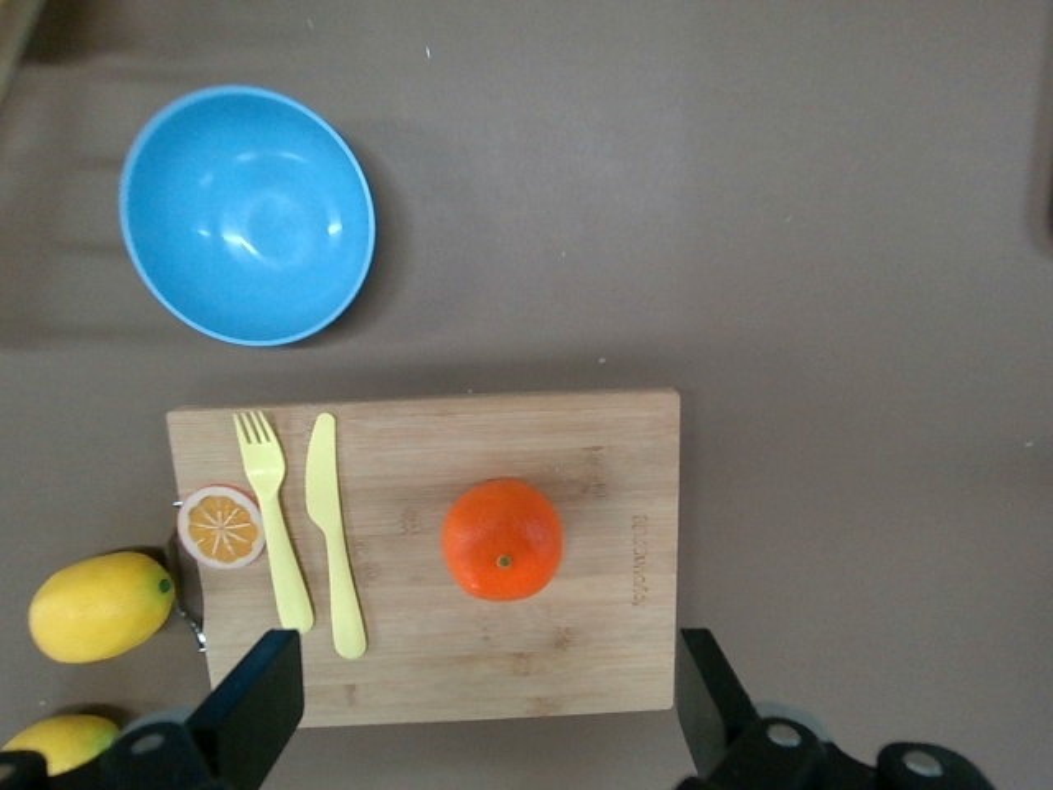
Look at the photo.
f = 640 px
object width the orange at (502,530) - 2.8 in.
